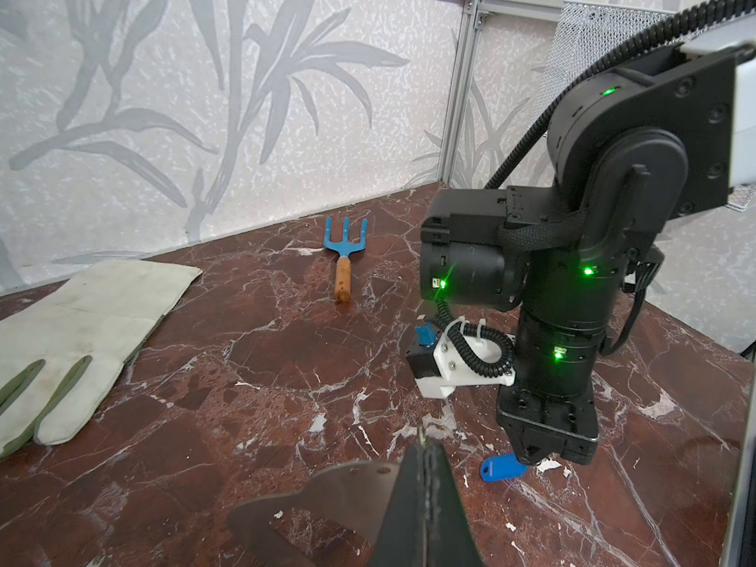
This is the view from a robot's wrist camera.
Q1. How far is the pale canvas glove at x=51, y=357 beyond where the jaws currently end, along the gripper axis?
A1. Approximately 8 in

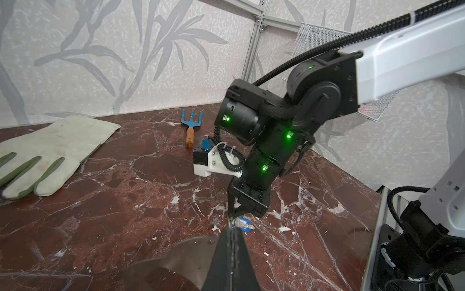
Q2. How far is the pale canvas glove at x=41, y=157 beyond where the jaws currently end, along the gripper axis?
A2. Approximately 9 in

